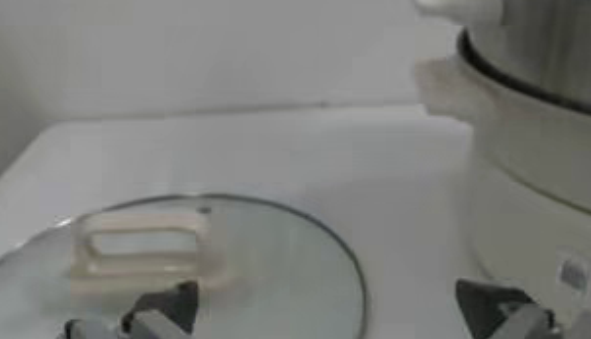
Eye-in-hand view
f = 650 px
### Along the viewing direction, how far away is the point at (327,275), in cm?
Depth: 45.4 centimetres.

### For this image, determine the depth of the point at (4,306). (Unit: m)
It's 0.446 metres away.

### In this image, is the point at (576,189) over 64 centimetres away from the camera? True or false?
False

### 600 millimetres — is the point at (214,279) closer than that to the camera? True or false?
True

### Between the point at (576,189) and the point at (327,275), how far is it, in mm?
The distance is about 183 millimetres.

